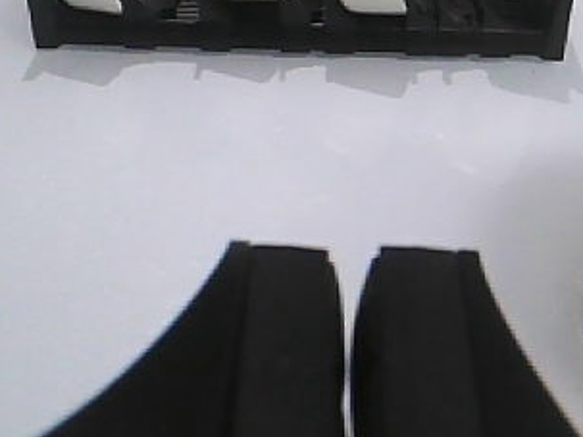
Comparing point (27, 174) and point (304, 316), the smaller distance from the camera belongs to point (304, 316).
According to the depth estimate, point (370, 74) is 27.1 inches from the camera.
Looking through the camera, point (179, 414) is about 3.3 inches away.
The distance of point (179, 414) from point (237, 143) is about 21.5 inches.
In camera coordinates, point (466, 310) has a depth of 4.0 inches.
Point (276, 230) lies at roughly 22.1 inches from the camera.
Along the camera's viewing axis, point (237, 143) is 24.6 inches out.
